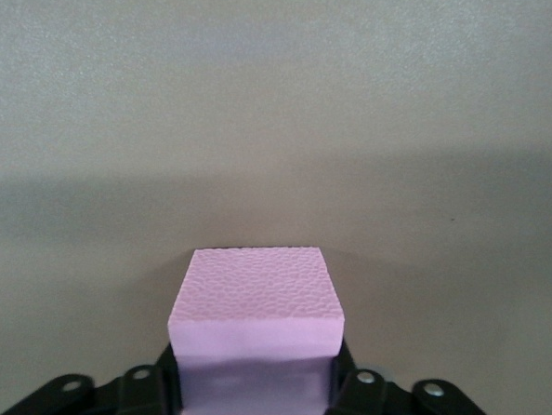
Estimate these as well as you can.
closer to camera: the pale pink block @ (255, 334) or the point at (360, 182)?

I'd say the pale pink block @ (255, 334).

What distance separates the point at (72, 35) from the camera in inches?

It's about 5.9 inches away.

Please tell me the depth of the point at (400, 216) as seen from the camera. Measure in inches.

Maybe 6.7 inches.

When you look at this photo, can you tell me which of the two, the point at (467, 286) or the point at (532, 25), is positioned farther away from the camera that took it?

The more distant is the point at (467, 286).

